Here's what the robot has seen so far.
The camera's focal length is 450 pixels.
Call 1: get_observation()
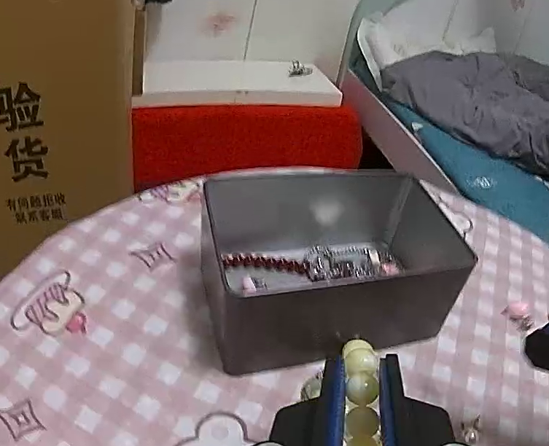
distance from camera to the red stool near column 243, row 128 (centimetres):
136.4
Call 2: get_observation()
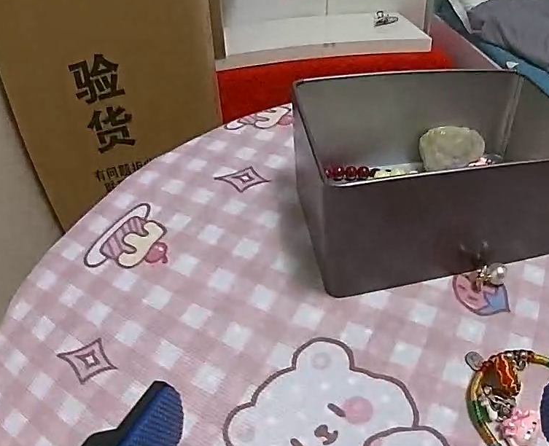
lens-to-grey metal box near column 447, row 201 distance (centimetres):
17.9
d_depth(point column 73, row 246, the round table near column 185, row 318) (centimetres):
4.5
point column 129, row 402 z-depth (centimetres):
18.1
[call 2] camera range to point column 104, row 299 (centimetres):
22.5
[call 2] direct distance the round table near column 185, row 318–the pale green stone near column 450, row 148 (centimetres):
18.6
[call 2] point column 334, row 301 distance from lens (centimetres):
21.1
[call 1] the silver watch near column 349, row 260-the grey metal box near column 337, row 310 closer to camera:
grey metal box
